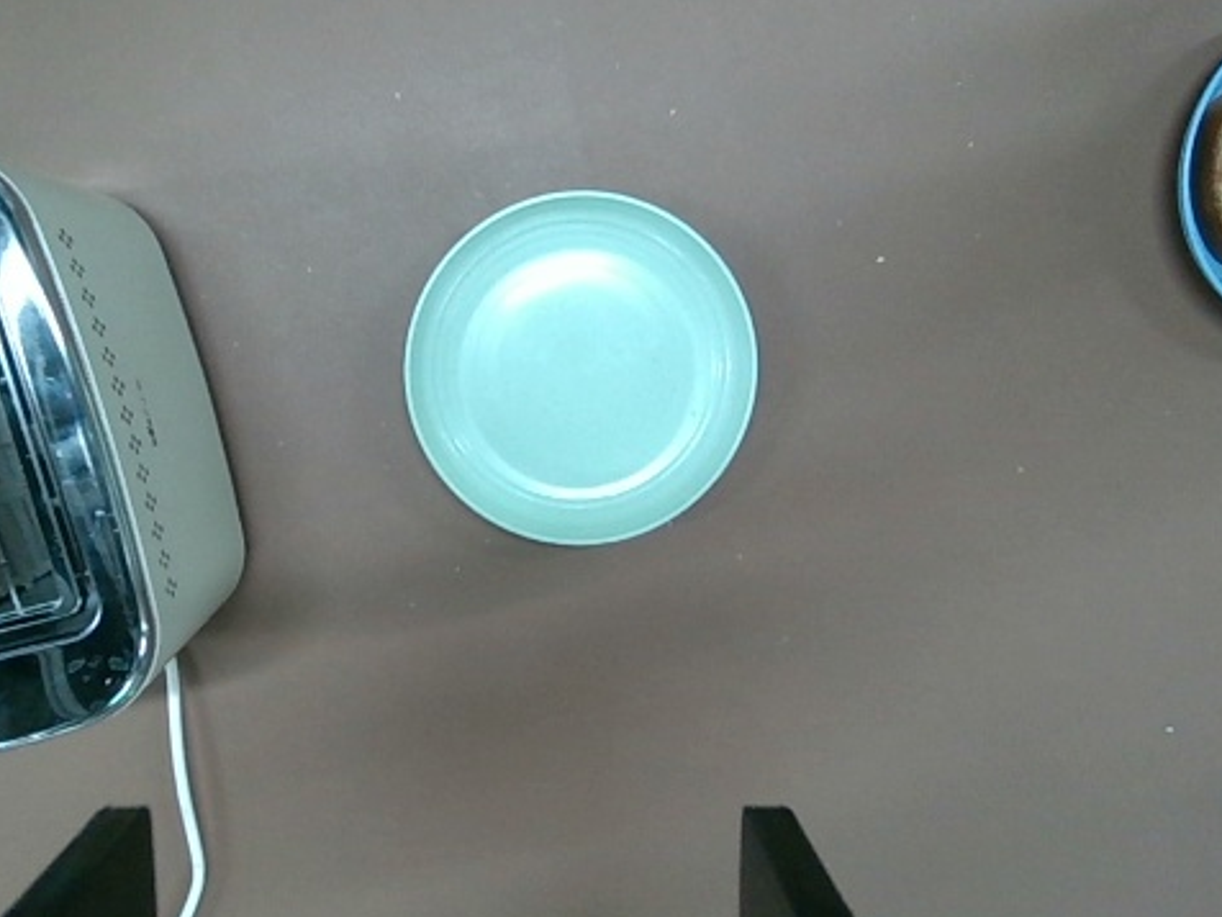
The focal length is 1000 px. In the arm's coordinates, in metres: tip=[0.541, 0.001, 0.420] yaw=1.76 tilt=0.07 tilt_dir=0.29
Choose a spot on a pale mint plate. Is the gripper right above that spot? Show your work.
Pale mint plate: at (581, 368)
Going straight down, the gripper lands at: (491, 443)
Gap right in the picture ≈ 0.053 m
Gap up in the picture ≈ 0.043 m
Picture right, in the arm's axes = (cos(yaw), sin(yaw)) = (cos(1.76), sin(1.76)) = (-0.188, 0.982)
Picture up, in the arm's axes = (-sin(yaw), cos(yaw)) = (-0.982, -0.188)
Move = gap right × picture right + gap up × picture up = 0.053 × (-0.188, 0.982) + 0.043 × (-0.982, -0.188) = (-0.052, 0.044) m
Target = tip + move = (0.541, 0.001) + (-0.052, 0.044) = (0.489, 0.045) m
Length of the move = √((-0.052)² + 0.044²) = 0.068 m
Lined up (within 0.02 m)? 0.068 ≥ 0.02, so no
